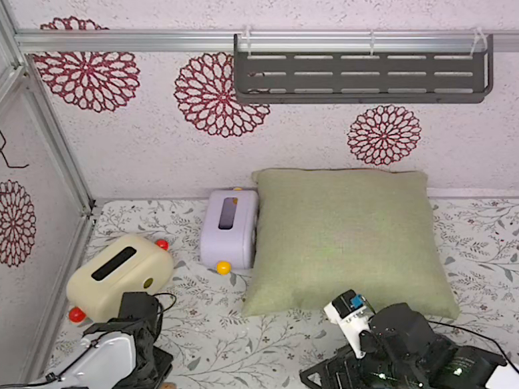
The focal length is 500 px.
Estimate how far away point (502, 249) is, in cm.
114.7
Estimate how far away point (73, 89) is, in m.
1.042
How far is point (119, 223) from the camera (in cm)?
120.4
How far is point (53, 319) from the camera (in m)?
1.073
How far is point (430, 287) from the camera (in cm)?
95.7
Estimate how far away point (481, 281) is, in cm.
109.1
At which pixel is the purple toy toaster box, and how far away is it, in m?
(231, 221), 1.067 m
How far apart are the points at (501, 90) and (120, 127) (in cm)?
83.8
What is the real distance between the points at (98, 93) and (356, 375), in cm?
80.0
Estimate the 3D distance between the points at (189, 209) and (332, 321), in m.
0.630
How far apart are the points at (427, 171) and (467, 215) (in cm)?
14.7
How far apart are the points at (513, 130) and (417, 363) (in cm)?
76.6
